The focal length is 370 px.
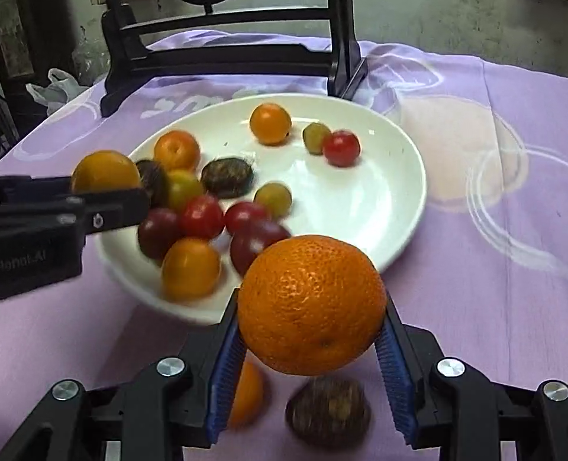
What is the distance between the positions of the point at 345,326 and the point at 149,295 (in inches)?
5.82

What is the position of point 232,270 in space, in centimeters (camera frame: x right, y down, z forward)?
(-3.4, 2.7, 24.0)

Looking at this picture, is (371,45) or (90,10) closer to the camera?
(371,45)

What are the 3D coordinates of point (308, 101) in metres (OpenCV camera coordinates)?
(0.023, -0.127, 0.344)

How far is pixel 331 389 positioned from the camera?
0.169 meters

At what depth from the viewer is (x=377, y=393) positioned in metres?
0.179

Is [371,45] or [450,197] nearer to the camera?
[450,197]

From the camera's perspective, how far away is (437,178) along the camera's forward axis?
28.0cm

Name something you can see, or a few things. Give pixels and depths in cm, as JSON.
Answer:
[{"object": "partly hidden orange fruit", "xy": [247, 393], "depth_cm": 16.4}]

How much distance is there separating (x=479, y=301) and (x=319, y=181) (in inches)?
6.20

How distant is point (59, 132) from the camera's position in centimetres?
44.3

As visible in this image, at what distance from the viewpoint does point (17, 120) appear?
1.480 meters

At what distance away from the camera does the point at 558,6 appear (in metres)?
0.591

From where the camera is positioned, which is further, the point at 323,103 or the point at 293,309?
the point at 323,103

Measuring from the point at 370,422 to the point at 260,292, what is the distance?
0.121 metres

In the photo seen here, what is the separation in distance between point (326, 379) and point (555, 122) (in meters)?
0.347

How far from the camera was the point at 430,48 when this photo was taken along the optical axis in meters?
0.859

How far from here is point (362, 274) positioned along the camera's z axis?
0.096 meters
